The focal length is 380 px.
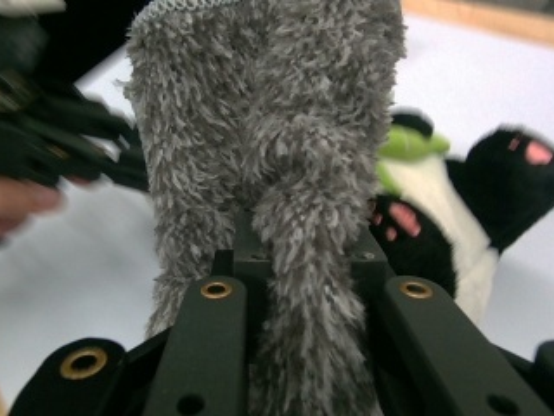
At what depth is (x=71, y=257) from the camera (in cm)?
32.4

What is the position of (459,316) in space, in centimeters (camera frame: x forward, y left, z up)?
(6.6, -3.1, -1.9)

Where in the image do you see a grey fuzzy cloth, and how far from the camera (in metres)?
[269,148], 0.088 metres

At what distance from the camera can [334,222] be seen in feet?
0.259

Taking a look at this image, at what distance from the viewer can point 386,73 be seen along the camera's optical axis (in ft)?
0.297

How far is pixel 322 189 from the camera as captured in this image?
3.26 inches

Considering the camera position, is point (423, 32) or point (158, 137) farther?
point (423, 32)

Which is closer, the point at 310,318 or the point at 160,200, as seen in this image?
the point at 310,318

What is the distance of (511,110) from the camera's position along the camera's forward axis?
0.309m

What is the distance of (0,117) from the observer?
7.18 inches

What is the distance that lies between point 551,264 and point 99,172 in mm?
276

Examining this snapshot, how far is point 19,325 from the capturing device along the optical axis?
29.8 cm

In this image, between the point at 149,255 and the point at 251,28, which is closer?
the point at 251,28

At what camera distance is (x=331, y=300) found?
73mm

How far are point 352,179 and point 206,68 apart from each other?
50mm

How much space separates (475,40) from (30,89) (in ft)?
1.221

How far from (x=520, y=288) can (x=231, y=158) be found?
22.1 centimetres

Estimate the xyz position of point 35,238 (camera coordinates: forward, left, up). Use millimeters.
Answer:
(344, 228, -29)
